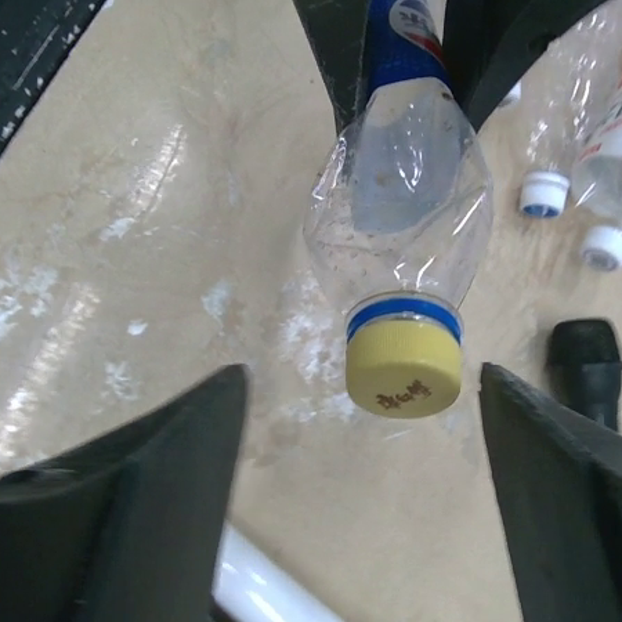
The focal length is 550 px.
Suppose a sound pulse were emitted from the camera. Which would it hit later, the yellow cap at (402, 362) or the white cap at (608, 245)? Format: JSON -> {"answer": "the white cap"}
If fog creeps into the image from the top edge, which of the yellow cap at (402, 362) or the white cap at (608, 245) is swallowed first? Format: JSON -> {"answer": "the white cap"}
A curtain drawn sideways across the camera's view hides the white cap at (608, 245) sooner than the bottle at (397, 231). Was it drawn from the left or right? Format: JSON -> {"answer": "right"}
To get the white cap at (608, 245) sharp after focusing on the yellow cap at (402, 362), would the focus have to move farther out? Format: JSON -> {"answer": "yes"}
Tallying items from right to left across the image, does the bottle at (397, 231) get tallied before the white cap at (608, 245)? Format: JSON -> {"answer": "no"}
